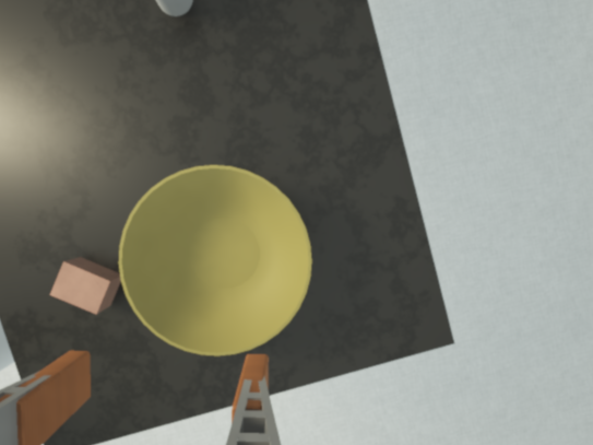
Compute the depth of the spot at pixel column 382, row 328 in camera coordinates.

34.7 centimeters.

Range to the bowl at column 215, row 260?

32.5 centimeters.

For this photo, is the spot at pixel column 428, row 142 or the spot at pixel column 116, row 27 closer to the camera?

The spot at pixel column 116, row 27.

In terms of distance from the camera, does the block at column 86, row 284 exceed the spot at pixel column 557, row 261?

No.

